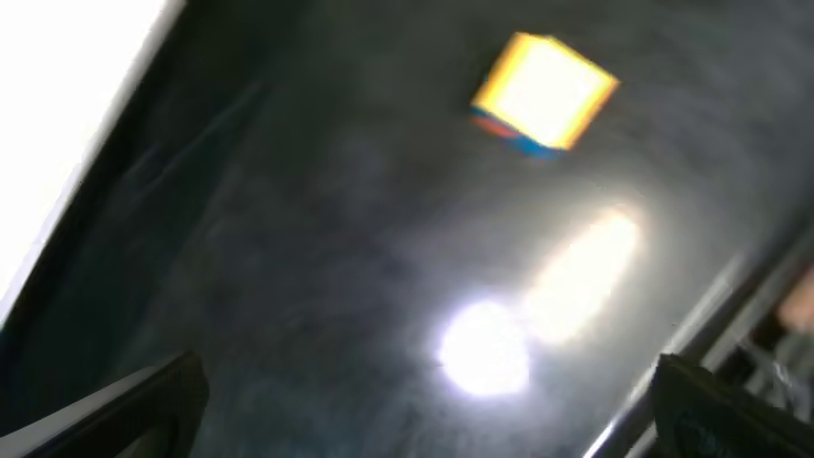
Q: pointing at the yellow block located at x=544, y=93: required horizontal and vertical move
Measure in m.
A: 0.08 right / 0.03 up
Q: depth from camera for the yellow block located at x=544, y=93
Measure in m.
A: 0.24
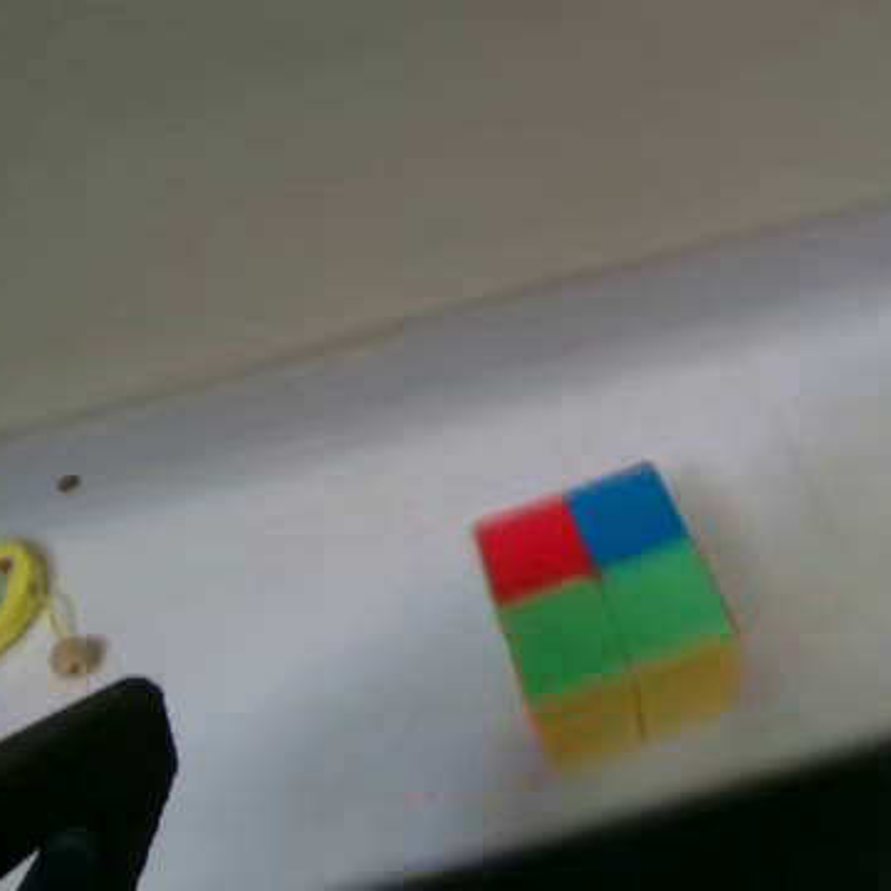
Q: depth from camera for the colour cube located at x=610, y=607
Measure in m.
A: 0.19
